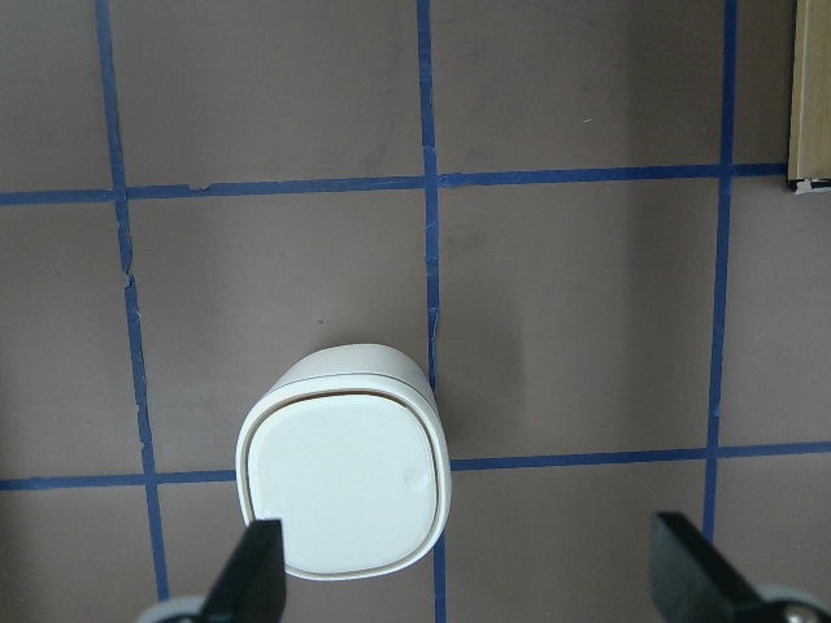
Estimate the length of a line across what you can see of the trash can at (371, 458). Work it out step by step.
Actual span ~ 12.8 cm
Opposite edges: (236, 482), (446, 445)
Apparent span = sqrt((446 - 236)**2 + (482 - 445)**2) = 213 px
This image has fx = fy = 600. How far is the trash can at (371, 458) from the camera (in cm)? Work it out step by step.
Distance from the camera = focal length * actual span / apparent span = 600 * 12.8 / 213 = 36.1 cm
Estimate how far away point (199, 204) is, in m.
0.47
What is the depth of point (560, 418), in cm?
50.3
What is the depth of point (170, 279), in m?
0.47
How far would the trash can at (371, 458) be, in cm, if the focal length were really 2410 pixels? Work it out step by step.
Distance from the camera = focal length * actual span / apparent span = 2410 * 12.8 / 213 = 144.8 cm
